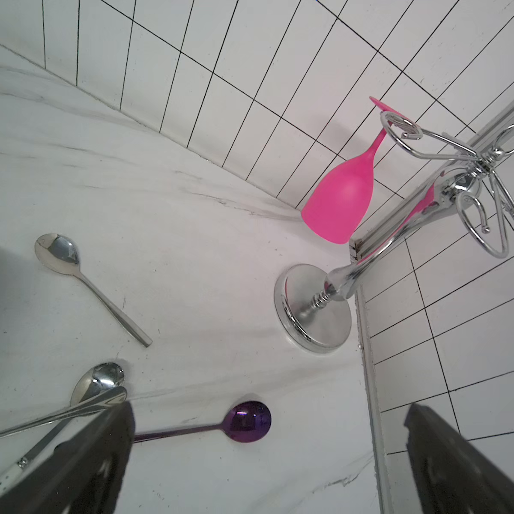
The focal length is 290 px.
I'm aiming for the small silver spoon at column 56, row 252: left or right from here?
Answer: left
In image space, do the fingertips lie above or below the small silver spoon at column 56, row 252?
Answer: below
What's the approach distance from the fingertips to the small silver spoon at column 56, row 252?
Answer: 23 cm
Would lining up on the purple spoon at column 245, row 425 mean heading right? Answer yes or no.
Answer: no
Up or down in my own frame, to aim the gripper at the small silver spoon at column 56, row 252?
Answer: down
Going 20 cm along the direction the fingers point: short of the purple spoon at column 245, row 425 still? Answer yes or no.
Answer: no
